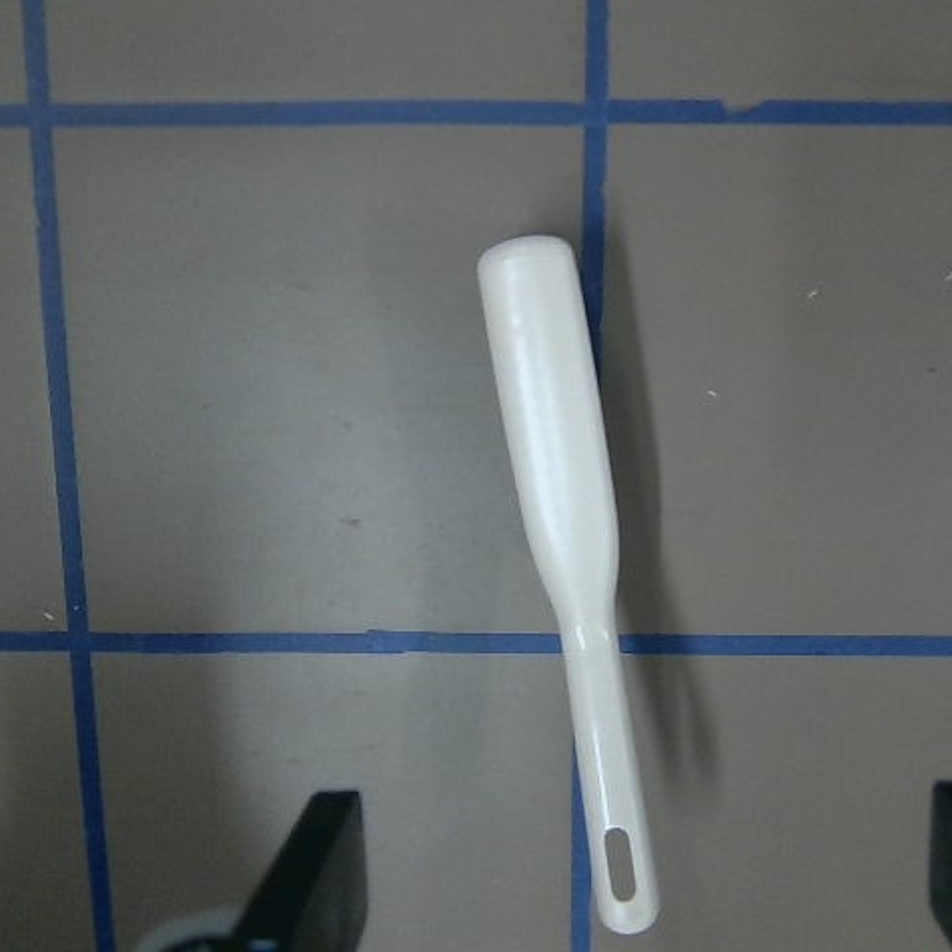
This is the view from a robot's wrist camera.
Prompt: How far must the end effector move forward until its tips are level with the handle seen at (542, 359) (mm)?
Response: Estimated 206 millimetres.

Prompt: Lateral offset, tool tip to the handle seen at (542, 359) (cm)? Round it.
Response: 3 centimetres left, roughly.

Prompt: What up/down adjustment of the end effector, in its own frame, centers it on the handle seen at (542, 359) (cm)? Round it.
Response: It's 8 centimetres up in the gripper's frame.

